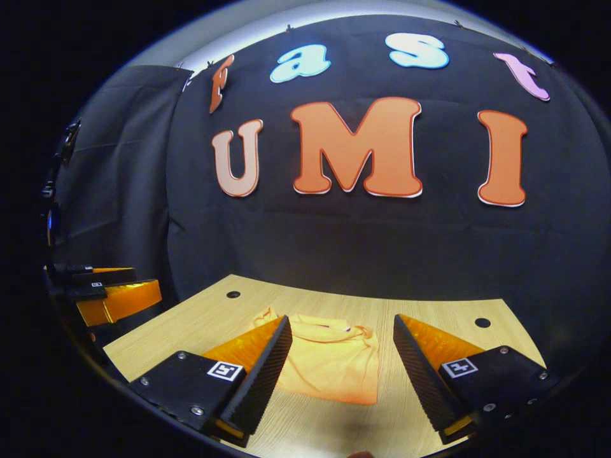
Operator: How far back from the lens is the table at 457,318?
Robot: Estimated at 399 mm.
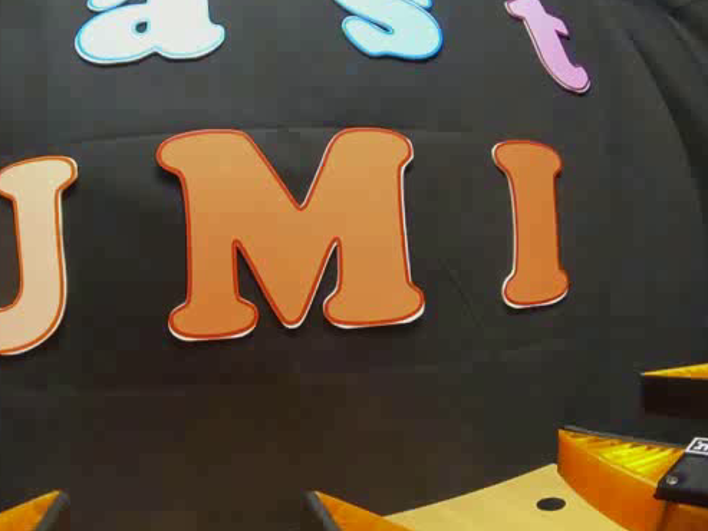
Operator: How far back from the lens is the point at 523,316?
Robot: Estimated at 790 mm.
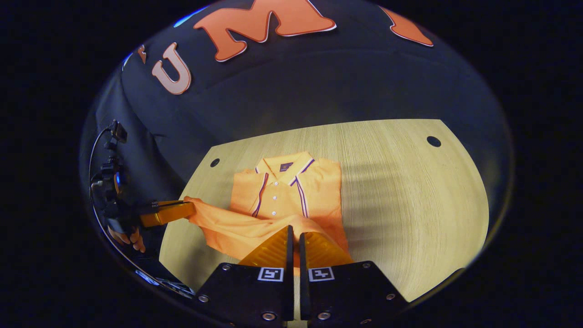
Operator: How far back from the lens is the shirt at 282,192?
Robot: Estimated at 343 mm.
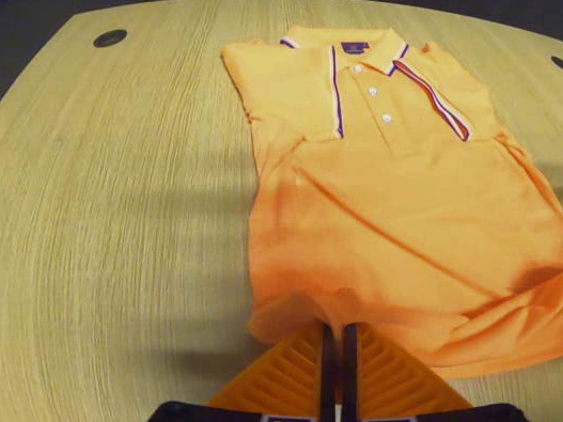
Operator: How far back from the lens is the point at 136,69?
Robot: Estimated at 392 mm.
